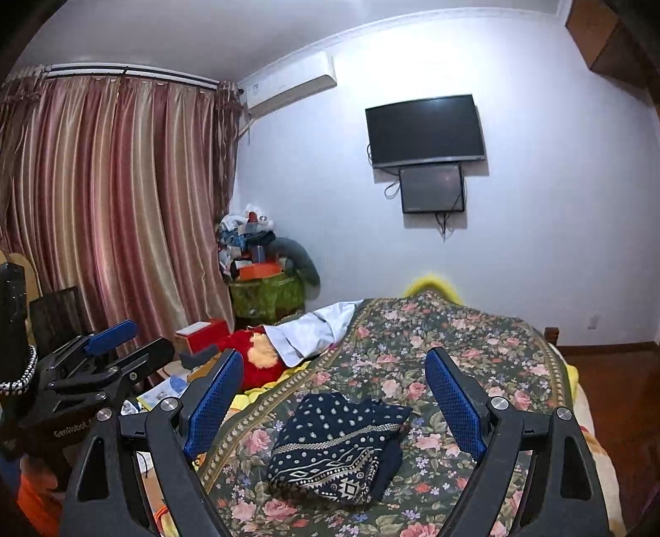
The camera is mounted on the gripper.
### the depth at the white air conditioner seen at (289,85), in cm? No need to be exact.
167 cm

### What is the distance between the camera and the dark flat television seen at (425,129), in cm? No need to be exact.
137 cm

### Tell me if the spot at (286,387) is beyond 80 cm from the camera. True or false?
False

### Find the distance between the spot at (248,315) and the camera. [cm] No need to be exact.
189 cm

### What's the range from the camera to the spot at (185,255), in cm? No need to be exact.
175 cm

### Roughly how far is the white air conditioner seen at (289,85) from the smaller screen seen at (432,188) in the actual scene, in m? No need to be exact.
1.38 m

